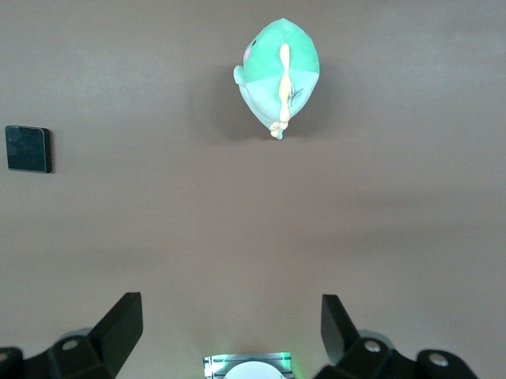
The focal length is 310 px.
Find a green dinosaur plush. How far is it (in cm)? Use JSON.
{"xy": [280, 75], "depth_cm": 37.9}
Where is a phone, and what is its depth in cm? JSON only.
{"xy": [28, 148], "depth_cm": 56.7}
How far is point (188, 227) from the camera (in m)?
0.613
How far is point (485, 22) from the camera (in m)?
0.531
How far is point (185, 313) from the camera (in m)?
0.653
